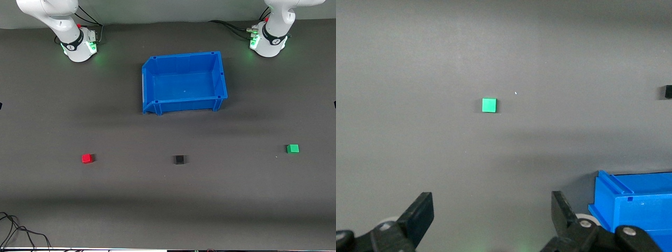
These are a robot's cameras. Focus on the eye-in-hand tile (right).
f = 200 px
Operator: Range to the table at (492, 215)? Answer in mm. Reply in plain English.
Robot: Around 643 millimetres.
Operator: I'd like the distance from the camera to the spot at (572, 119). Answer in mm. Reply in plain English.
Robot: I'd estimate 586 millimetres.
Operator: How far from the camera would you say the spot at (567, 194) is? Answer in mm. Reply in plain English.
Robot: Maybe 633 millimetres.
Operator: Tell me how far into the scene the spot at (482, 71) sits, measured from the camera. Answer in mm. Reply in plain English.
Robot: Roughly 553 millimetres from the viewpoint.
